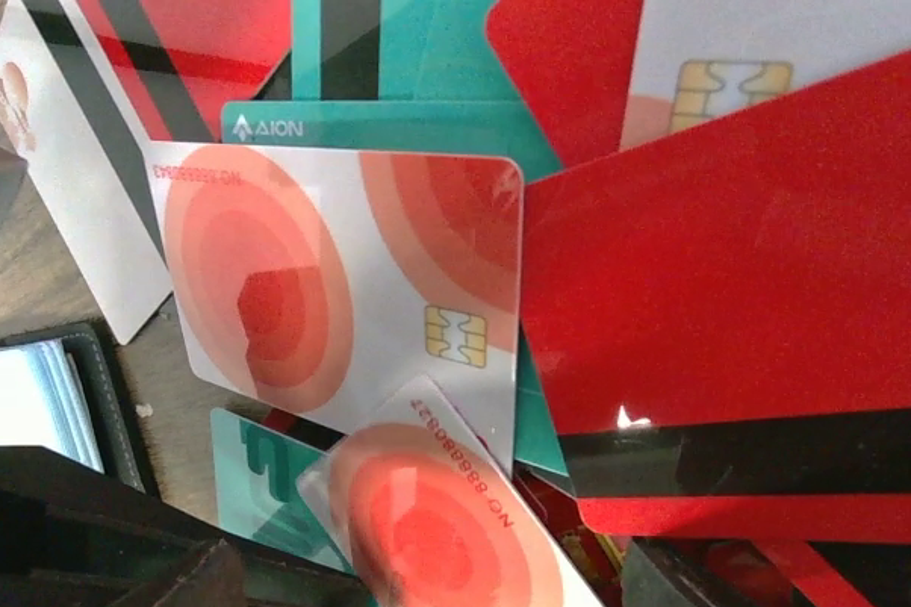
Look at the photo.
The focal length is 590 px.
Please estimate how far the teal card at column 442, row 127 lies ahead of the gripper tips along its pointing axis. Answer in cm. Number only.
2.4
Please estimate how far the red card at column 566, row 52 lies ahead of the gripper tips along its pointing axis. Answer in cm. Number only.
1.3
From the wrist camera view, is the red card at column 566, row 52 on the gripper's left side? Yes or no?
No
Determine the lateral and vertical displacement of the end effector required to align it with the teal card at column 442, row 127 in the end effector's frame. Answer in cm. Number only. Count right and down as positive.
0.1, -6.6
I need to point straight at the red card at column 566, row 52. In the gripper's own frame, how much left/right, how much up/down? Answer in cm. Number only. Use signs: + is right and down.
1.7, -7.6
